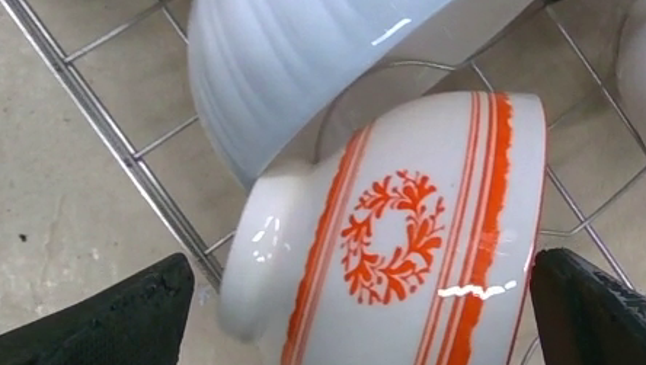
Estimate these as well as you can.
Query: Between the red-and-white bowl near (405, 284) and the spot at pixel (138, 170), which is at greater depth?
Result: the spot at pixel (138, 170)
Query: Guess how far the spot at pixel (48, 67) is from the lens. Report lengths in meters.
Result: 0.253 meters
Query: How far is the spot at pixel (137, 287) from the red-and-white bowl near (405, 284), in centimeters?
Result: 5.1 centimeters
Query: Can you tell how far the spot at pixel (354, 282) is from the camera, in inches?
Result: 4.8 inches
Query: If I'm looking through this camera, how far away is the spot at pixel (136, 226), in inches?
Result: 9.9 inches
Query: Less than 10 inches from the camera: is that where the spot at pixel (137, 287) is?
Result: yep
